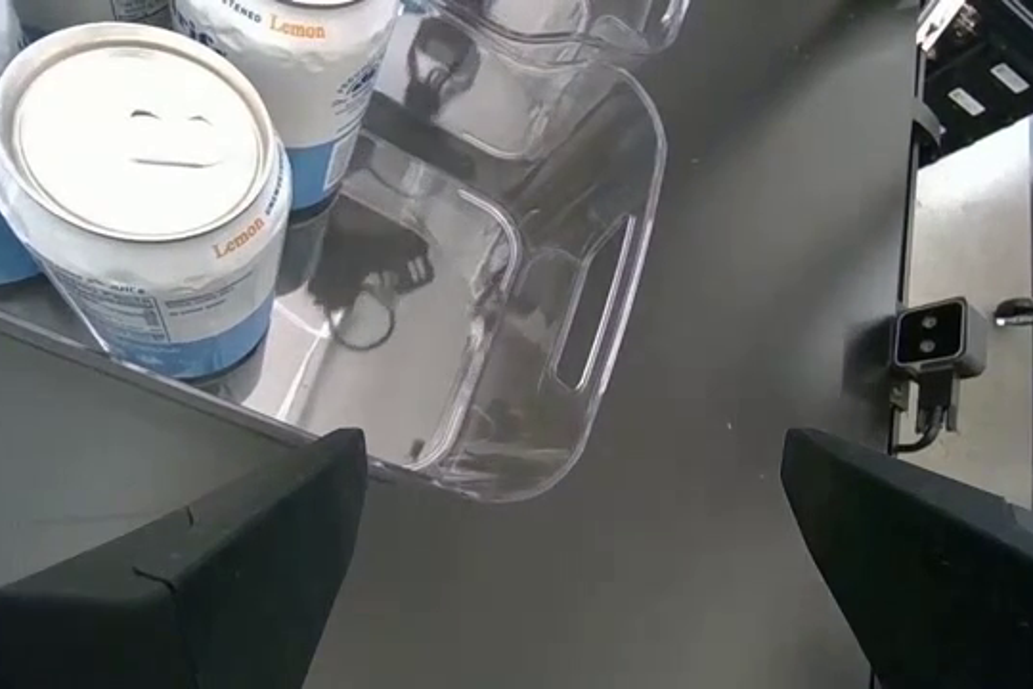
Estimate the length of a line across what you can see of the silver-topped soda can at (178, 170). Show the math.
Real span ≈ 6.4 cm
Opposite edges: (45, 271), (264, 107)
Span in pixels = √((264 - 45)² + (271 - 107)²) = 274 px
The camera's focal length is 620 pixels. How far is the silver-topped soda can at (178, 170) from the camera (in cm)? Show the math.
Depth = focal length × real span / span in pixels = 620 × 6.4 / 274 = 14.5 cm
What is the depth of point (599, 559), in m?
0.297
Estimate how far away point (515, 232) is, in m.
0.322
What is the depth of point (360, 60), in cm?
18.8
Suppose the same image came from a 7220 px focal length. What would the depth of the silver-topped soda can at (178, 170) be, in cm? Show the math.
Depth = focal length × real span / span in pixels = 7220 × 6.4 / 274 = 168.6 cm
